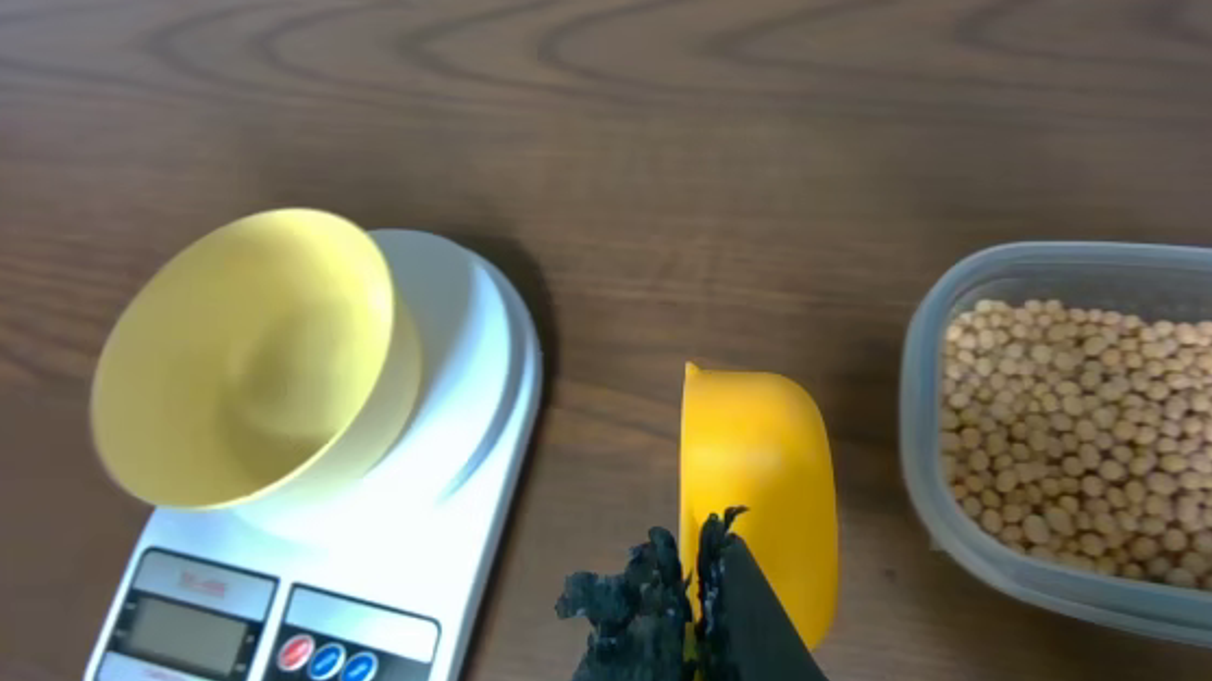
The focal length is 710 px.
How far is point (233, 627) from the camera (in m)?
0.276
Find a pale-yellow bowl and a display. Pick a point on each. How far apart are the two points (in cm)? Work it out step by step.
Pale-yellow bowl: at (257, 368), depth ~ 30.2 cm
Display: at (181, 634), depth ~ 27.9 cm
Gap across the image ~ 10.7 cm
Depth gap = 30.2 - 27.9 = 2.3 cm
Total distance = sqrt(gap across the image**2 + depth gap**2) = sqrt(10.7**2 + 2.3**2) = 10.9 cm
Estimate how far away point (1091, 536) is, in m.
0.212
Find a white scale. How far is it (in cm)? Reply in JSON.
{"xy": [288, 629], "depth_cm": 27.2}
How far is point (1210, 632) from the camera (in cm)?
18.4
